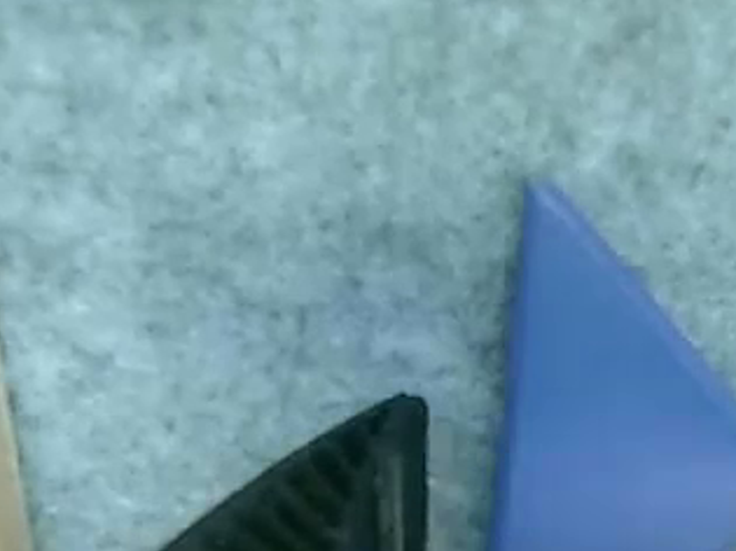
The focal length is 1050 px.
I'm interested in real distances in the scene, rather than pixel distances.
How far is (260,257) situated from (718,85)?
55 millimetres

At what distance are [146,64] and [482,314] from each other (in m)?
0.047

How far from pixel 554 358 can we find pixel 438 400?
0.76 inches

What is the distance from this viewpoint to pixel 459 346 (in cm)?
12.3

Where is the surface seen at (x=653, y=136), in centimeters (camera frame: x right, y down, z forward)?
(3.1, -1.5, 11.3)

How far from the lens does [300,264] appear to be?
0.403 ft

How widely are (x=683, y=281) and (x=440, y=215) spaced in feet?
0.094

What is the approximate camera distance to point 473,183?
11.7 centimetres

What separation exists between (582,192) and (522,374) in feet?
0.070

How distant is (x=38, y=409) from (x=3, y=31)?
45 millimetres

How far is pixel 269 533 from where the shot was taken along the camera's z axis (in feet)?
0.329

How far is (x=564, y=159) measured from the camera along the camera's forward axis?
0.115m

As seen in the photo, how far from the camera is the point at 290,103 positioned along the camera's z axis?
117mm

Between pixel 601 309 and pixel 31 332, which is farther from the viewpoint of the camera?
pixel 31 332

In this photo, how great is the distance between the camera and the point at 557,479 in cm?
11.6

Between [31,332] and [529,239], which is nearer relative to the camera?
[529,239]

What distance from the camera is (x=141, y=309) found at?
0.127 metres

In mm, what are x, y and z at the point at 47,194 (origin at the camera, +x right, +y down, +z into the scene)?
(-36, -9, 124)

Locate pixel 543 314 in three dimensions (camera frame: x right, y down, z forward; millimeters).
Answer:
(18, 4, 110)

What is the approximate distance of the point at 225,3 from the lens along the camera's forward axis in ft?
0.377
